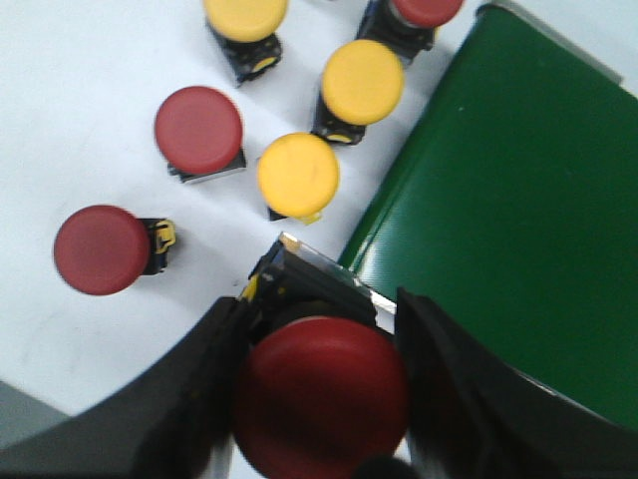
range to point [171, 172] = 24.7 centimeters.
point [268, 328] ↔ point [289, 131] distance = 18.6 centimeters.
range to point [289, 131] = 29.5 centimeters.
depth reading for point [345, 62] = 22.4 centimeters.
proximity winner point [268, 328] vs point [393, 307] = Point [268, 328].
